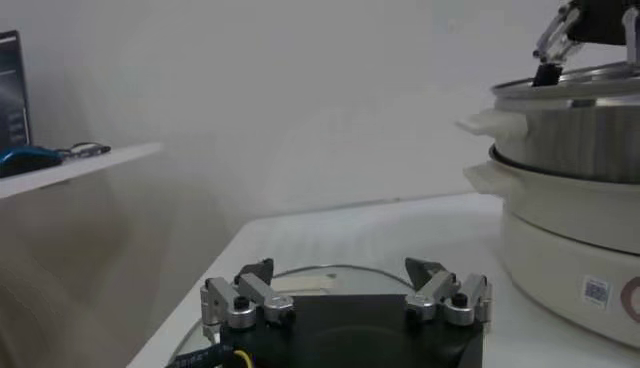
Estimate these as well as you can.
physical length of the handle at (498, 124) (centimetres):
6.4
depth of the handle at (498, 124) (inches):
11.6
